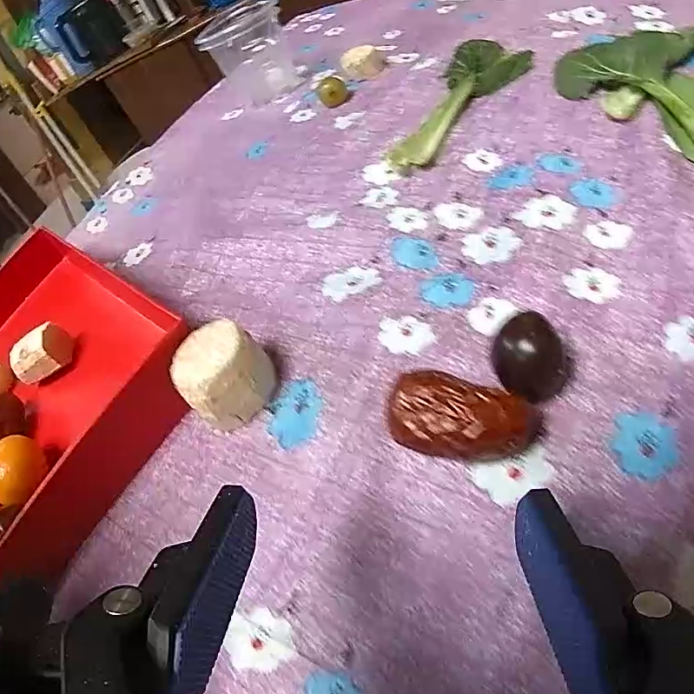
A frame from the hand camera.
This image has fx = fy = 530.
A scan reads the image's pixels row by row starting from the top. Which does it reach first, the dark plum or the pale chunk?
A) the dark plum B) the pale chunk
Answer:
B)
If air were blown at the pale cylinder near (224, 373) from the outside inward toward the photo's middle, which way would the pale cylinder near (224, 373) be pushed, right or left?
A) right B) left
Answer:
A)
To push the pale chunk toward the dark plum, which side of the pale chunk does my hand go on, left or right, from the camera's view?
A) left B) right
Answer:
A)
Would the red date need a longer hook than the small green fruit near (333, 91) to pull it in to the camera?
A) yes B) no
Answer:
B)
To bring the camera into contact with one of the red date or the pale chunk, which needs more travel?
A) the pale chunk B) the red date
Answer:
A)
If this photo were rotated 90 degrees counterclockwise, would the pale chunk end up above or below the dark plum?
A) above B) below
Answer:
B)
